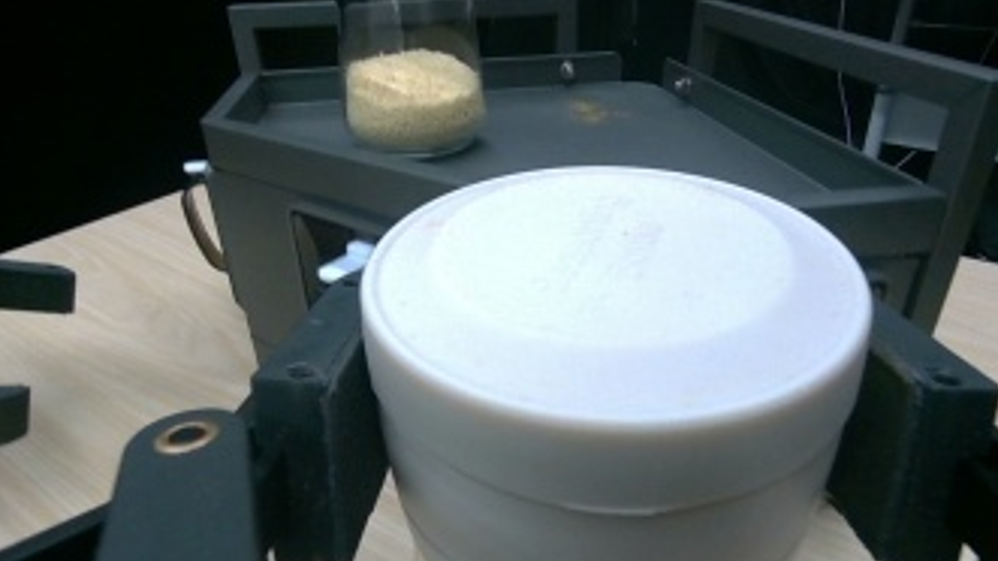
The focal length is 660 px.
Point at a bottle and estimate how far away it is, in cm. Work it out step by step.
Position in the image: (408, 25)
Endpoints: (342, 35), (471, 20)
Apparent span = √((471 − 342)² + (35 − 20)²) = 130 px
Actual span ≈ 5.3 cm
Depth = focal length × actual span / apparent span = 660 × 5.3 / 130 = 26.9 cm
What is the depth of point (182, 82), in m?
1.150
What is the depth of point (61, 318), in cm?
38.8
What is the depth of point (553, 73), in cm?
39.6
